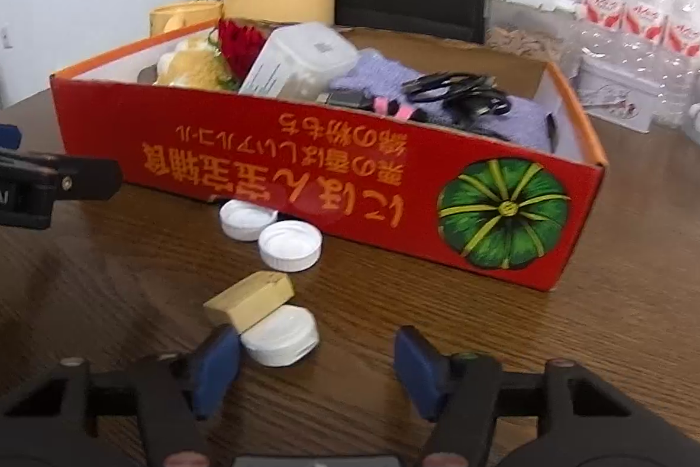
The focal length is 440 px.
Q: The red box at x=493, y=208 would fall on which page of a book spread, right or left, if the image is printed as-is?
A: right
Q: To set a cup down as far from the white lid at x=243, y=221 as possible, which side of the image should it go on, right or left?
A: right
